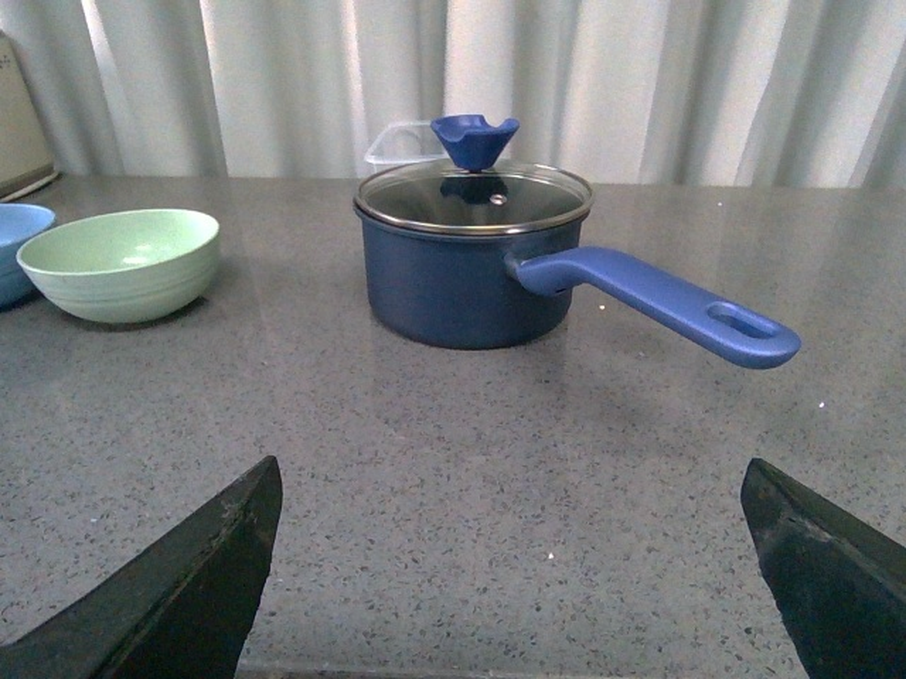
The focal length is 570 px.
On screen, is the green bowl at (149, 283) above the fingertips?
Yes
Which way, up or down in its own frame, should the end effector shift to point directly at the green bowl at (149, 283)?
Down
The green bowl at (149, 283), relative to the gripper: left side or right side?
Left
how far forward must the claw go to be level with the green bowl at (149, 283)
About 27.9 centimetres
